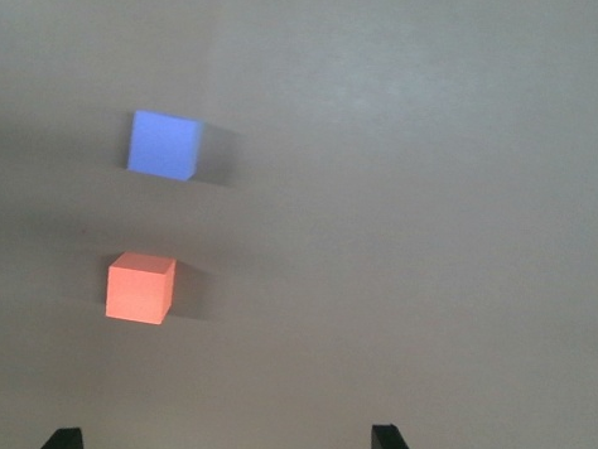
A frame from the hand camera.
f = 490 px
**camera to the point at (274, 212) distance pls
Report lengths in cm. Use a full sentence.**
The distance between the lens and the point at (274, 212) is 56.9cm.

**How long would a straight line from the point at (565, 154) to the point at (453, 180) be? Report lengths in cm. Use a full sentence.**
Measured in 3D, the distance from the point at (565, 154) to the point at (453, 180) is 12.4cm.

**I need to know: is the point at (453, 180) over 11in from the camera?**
Yes.

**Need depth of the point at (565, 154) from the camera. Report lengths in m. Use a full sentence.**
The estimated depth of the point at (565, 154) from the camera is 0.568m.

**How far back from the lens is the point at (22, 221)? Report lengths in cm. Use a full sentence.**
Measured from the camera, the point at (22, 221) is 55.9cm away.

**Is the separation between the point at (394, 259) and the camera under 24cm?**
No.

